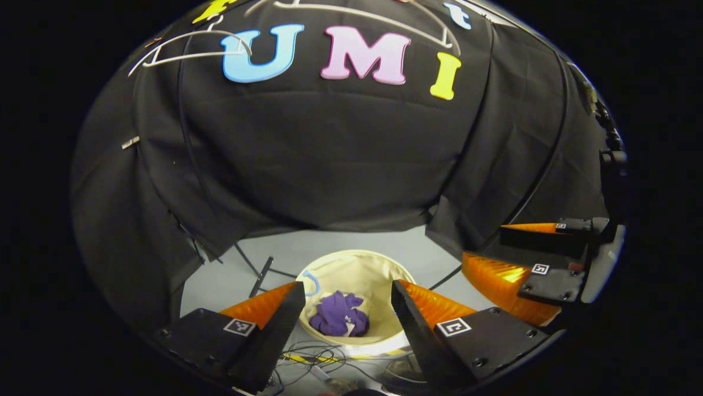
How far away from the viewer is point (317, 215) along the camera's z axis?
44.92 inches

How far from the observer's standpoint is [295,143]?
747 millimetres

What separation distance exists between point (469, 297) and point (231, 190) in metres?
1.684

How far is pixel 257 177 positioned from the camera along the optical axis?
829mm

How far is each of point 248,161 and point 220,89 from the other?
40.0 centimetres

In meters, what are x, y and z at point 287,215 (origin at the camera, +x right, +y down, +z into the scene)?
(-0.384, 0.124, 1.083)

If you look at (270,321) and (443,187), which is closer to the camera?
(270,321)

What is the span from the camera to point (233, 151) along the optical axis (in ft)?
2.260

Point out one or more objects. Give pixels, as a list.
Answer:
- soft purple clothes (339, 315)
- hamper (378, 269)

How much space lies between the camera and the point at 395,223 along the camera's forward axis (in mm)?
1335

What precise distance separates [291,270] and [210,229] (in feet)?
1.888

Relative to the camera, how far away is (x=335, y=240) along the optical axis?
125.7 cm

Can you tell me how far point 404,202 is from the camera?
1.209 metres

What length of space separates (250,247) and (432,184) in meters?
1.286

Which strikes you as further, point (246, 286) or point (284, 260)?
point (284, 260)

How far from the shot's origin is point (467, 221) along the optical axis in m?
1.125

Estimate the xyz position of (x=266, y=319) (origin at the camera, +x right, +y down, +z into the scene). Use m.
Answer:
(-0.050, 0.083, 0.081)
